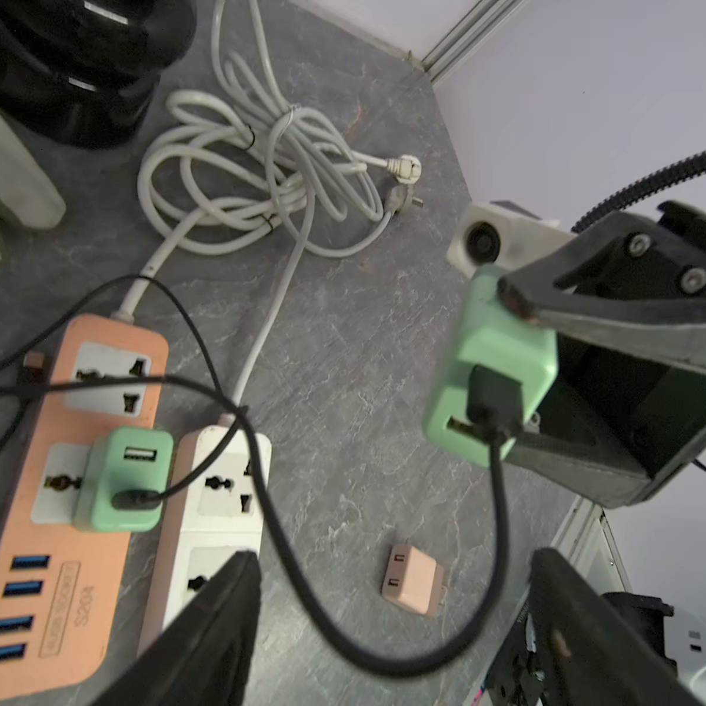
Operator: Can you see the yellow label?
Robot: no
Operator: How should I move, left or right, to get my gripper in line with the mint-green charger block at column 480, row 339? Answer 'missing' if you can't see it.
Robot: For alignment with the mint-green charger block at column 480, row 339, the direction of travel is right.
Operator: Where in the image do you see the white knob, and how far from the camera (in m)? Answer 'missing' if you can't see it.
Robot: missing
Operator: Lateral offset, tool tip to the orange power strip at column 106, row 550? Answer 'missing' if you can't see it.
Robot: To line the gripper up with the orange power strip at column 106, row 550, it needs to move 0.135 m left.
